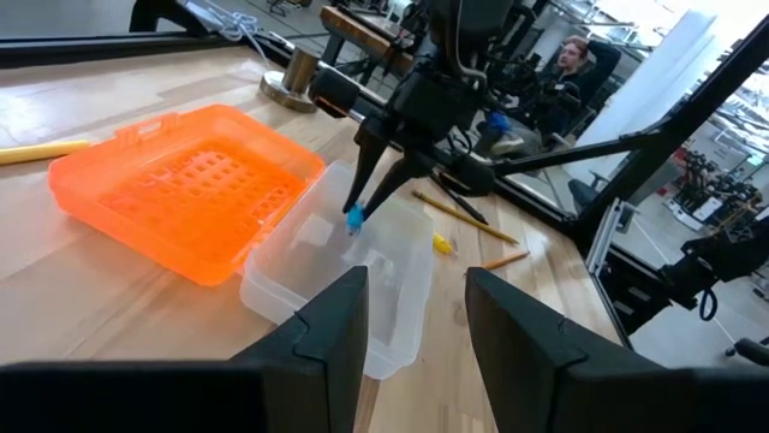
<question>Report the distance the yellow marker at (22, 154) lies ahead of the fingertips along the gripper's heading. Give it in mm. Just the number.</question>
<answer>180</answer>
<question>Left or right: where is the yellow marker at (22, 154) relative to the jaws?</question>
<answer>left</answer>
